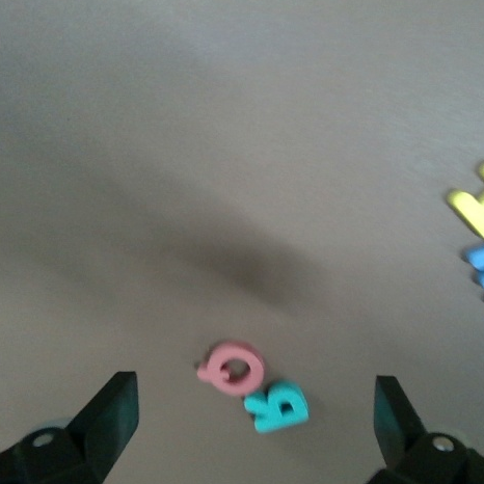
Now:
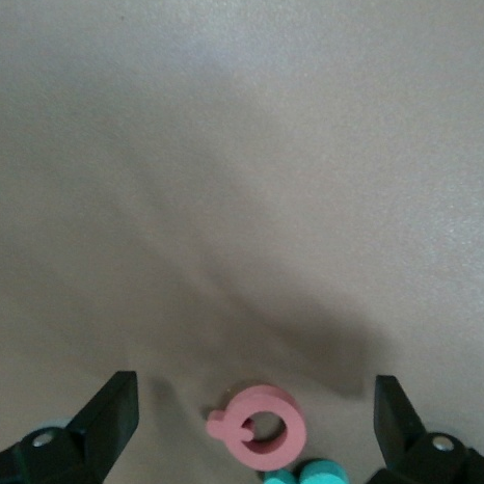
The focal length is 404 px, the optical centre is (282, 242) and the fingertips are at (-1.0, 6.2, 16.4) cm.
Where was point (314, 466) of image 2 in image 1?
[276, 386]
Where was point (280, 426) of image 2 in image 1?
[246, 366]
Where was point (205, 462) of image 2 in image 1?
[199, 395]
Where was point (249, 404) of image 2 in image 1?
[223, 355]
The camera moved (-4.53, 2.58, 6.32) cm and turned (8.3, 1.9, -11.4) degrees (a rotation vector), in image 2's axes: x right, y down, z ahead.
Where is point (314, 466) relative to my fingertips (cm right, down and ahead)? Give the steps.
Same point in image 1: (276, 386)
Lens distortion: small
Corrected for the turn = (276, 386) rotated by (-8.3, -1.9, 11.4) degrees = (225, 450)
Shift in x = 225 - 314 = -89 px
Pixels from centre = 225 - 282 = -57 px
Depth = (focal length · move right - pixels from centre · move ahead) / shift = (404 · (-4.53) - (-57) · 6.32) / (-89) = (-1830.12 - (-360.24)) / (-89) = -1469.88 / (-89) = 16.5 cm
Right of the camera ≈ 1.3 cm
Down from the camera ≈ 9.3 cm
From the fingertips = (right, down, depth) - fingertips = (1.3, 9.3, 16.5) - (-1.0, 6.2, 16.4) = (2.3, 3.1, 0.1) cm
Would closing now pinch that exact spot? no
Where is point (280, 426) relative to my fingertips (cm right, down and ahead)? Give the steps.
Same point in image 1: (246, 366)
Lens distortion: small
Corrected for the turn = (246, 366) rotated by (-8.3, -1.9, 11.4) degrees = (199, 422)
Shift in x = 199 - 280 = -81 px
Pixels from centre = 199 - 282 = -83 px
Depth = (focal length · move right - pixels from centre · move ahead) / shift = (404 · (-4.53) - (-83) · 6.32) / (-81) = (-1830.12 - (-524.56)) / (-81) = -1305.56 / (-81) = 16.1 cm
Right of the camera = (x - centre x) · depth / focal length = (280 - 282) · 16.1 / 404 = -0.1 cm
Down from the camera = (y - centre y) · depth / focal length = (426 - 242) · 16.1 / 404 = 7.3 cm
From the fingertips = (right, down, depth) - fingertips = (-0.1, 7.3, 16.1) - (-1.0, 6.2, 16.4) = (0.9, 1.1, -0.3) cm
Would closing now pinch that exact spot? maybe
